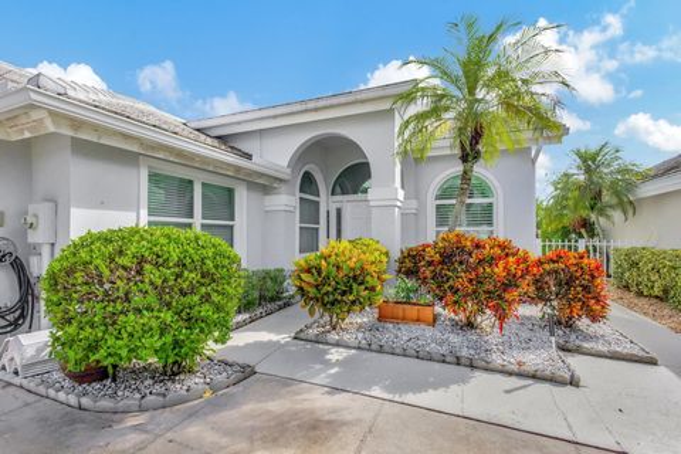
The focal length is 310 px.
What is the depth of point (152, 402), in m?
3.254
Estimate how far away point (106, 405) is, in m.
3.188
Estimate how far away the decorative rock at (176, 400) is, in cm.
334.6
